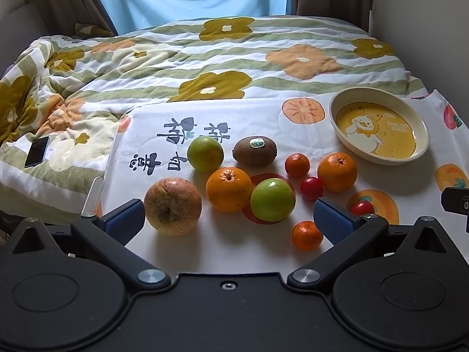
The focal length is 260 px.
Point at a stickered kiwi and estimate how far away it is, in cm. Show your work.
Location: (255, 151)
Edges: (232, 151), (277, 151)
Span in the image = 277 - 232 = 45 px
Actual span ~ 6.7 cm
Distance = focal length * actual span / span in the image = 260 * 6.7 / 45 = 38.7 cm
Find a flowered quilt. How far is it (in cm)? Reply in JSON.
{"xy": [198, 63], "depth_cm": 103.4}
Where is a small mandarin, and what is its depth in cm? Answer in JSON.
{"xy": [306, 235], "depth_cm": 27.9}
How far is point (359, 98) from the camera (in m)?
0.48
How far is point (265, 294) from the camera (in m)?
0.06
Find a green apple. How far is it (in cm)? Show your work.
Location: (272, 200)
Edges: (259, 220), (286, 180)
Span in the image = sqrt((286 - 259)**2 + (220 - 180)**2) = 48 px
Actual span ~ 5.9 cm
Distance = focal length * actual span / span in the image = 260 * 5.9 / 48 = 32.0 cm
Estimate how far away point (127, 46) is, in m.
1.15
